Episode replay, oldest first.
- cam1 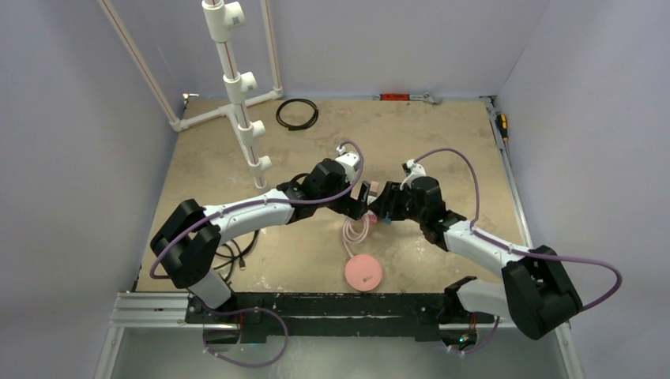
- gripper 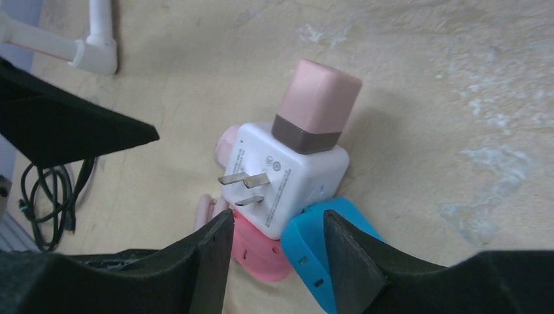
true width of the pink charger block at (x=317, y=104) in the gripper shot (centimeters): 3.8
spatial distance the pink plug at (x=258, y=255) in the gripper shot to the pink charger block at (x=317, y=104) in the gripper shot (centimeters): 9.0
